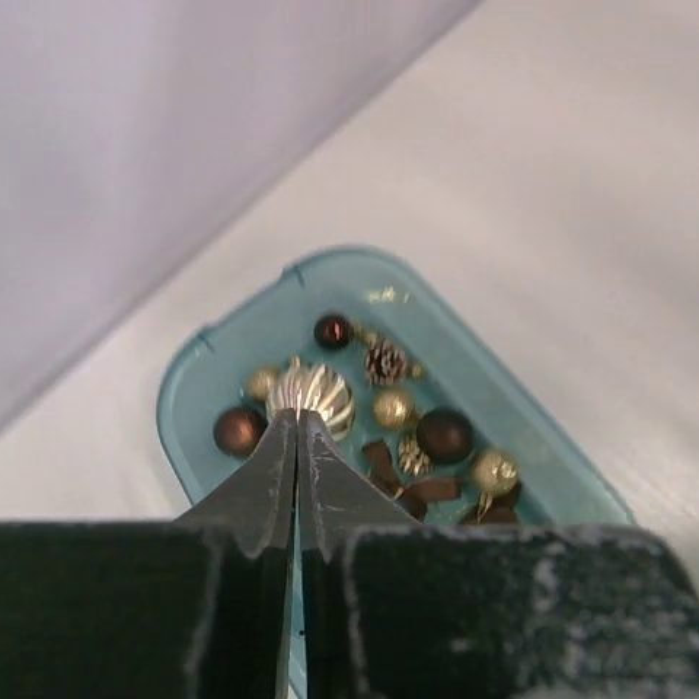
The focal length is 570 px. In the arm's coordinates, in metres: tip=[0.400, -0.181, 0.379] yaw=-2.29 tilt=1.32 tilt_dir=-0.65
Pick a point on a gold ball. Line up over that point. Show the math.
Gold ball: pixel (392, 407)
Spot straight below the gripper: (413, 550)
Error right in the picture ≈ -0.005 m
Error up in the picture ≈ 0.112 m
Picture right, in the arm's axes = (cos(yaw), sin(yaw)) = (cos(-2.29), sin(-2.29)) = (-0.659, -0.752)
Picture up, in the arm's axes = (-sin(yaw), cos(yaw)) = (0.752, -0.659)
Move = error right * picture right + error up * picture up = -0.005 * (-0.659, -0.752) + 0.112 * (0.752, -0.659) = (0.088, -0.070) m
Goal = tip + move = (0.400, -0.181) + (0.088, -0.070) = (0.488, -0.251) m
Distance to move = sqrt(0.088^2 + (-0.070)^2) = 0.112 m
Lined up before the move (within 0.02 m)? 0.112 >= 0.02, so no
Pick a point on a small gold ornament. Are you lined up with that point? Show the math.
Small gold ornament: pixel (495, 474)
Spot straight below the gripper: (413, 550)
Error right in the picture ≈ 0.071 m
Error up in the picture ≈ 0.051 m
Picture right, in the arm's axes = (cos(yaw), sin(yaw)) = (cos(-2.29), sin(-2.29)) = (-0.659, -0.752)
Picture up, in the arm's axes = (-sin(yaw), cos(yaw)) = (0.752, -0.659)
Move = error right * picture right + error up * picture up = 0.071 * (-0.659, -0.752) + 0.051 * (0.752, -0.659) = (-0.008, -0.087) m
Goal = tip + move = (0.400, -0.181) + (-0.008, -0.087) = (0.392, -0.268) m
Distance to move = sqrt((-0.008)^2 + (-0.087)^2) = 0.087 m
Lined up (within 0.02 m)? 0.087 >= 0.02, so no
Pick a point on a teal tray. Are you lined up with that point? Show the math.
Teal tray: pixel (360, 283)
Spot straight below the gripper: (413, 550)
Error right in the picture ≈ -0.022 m
Error up in the picture ≈ 0.217 m
Picture right, in the arm's axes = (cos(yaw), sin(yaw)) = (cos(-2.29), sin(-2.29)) = (-0.659, -0.752)
Picture up, in the arm's axes = (-sin(yaw), cos(yaw)) = (0.752, -0.659)
Move = error right * picture right + error up * picture up = -0.022 * (-0.659, -0.752) + 0.217 * (0.752, -0.659) = (0.178, -0.126) m
Goal = tip + move = (0.400, -0.181) + (0.178, -0.126) = (0.578, -0.307) m
Distance to move = sqrt(0.178^2 + (-0.126)^2) = 0.218 m
Lined up (within 0.02 m)? 0.218 >= 0.02, so no
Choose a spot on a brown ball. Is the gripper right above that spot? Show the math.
Brown ball: pixel (239, 428)
Spot straight below the gripper: (413, 550)
Error right in the picture ≈ -0.137 m
Error up in the picture ≈ 0.101 m
Picture right, in the arm's axes = (cos(yaw), sin(yaw)) = (cos(-2.29), sin(-2.29)) = (-0.659, -0.752)
Picture up, in the arm's axes = (-sin(yaw), cos(yaw)) = (0.752, -0.659)
Move = error right * picture right + error up * picture up = -0.137 * (-0.659, -0.752) + 0.101 * (0.752, -0.659) = (0.166, 0.036) m
Goal = tip + move = (0.400, -0.181) + (0.166, 0.036) = (0.566, -0.145) m
Distance to move = sqrt(0.166^2 + 0.036^2) = 0.170 m
Lined up (within 0.02 m)? 0.170 >= 0.02, so no
